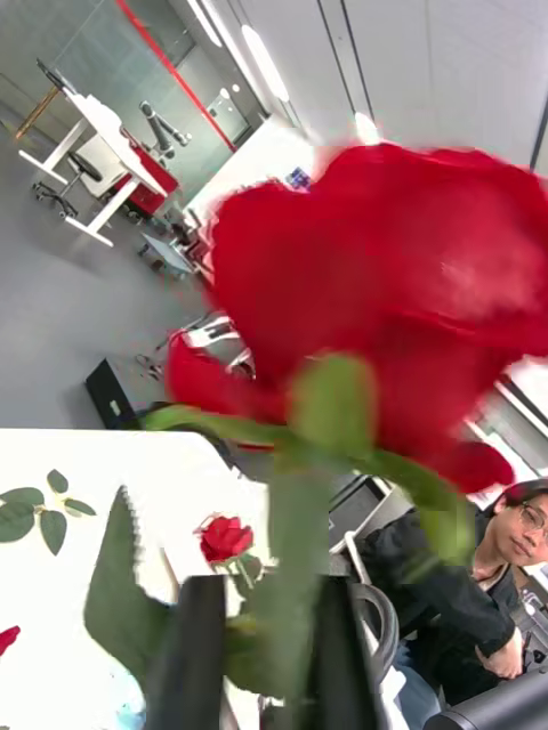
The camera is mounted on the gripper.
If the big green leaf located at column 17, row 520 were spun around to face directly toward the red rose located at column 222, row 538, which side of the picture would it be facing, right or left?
right

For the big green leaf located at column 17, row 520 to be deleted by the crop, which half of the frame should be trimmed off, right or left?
left

